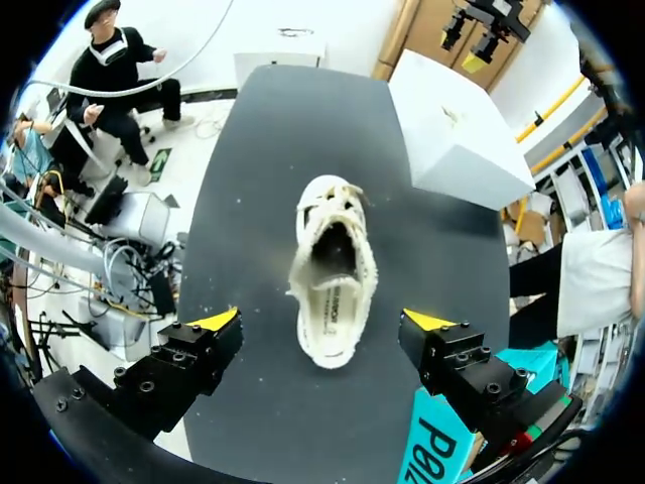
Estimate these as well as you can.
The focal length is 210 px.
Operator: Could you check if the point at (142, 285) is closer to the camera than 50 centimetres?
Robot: no
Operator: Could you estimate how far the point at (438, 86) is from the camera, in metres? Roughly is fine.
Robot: Roughly 0.45 metres from the viewpoint.
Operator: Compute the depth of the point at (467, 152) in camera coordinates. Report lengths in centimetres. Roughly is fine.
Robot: Its depth is about 26 centimetres.
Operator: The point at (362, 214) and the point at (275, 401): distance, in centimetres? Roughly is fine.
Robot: Looks like 30 centimetres.
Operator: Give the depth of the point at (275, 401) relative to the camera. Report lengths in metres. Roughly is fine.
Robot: It's about 0.24 metres away.
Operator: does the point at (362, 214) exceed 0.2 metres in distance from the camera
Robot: yes
